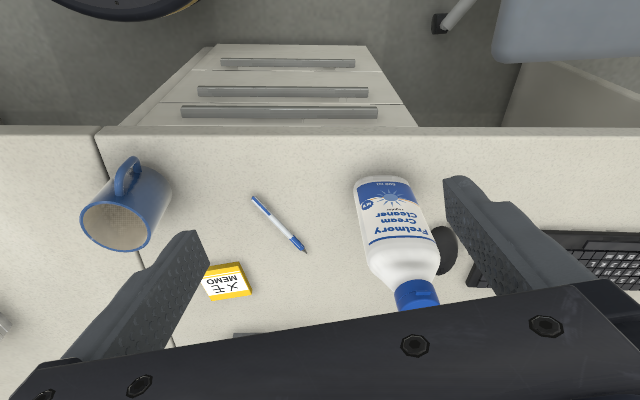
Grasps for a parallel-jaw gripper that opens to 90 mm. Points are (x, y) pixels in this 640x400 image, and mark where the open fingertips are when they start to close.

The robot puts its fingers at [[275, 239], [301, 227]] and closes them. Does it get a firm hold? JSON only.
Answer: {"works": true}

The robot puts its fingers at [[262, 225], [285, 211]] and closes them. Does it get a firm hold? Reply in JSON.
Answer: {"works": true}

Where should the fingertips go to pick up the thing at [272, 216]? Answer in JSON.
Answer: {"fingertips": [[272, 230], [290, 221]]}

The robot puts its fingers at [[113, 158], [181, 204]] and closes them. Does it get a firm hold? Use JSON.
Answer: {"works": false, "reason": "slips"}

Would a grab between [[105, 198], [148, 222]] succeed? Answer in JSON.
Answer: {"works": false, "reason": "too_narrow"}

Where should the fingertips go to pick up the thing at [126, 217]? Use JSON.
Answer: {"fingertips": [[95, 186], [161, 228]]}

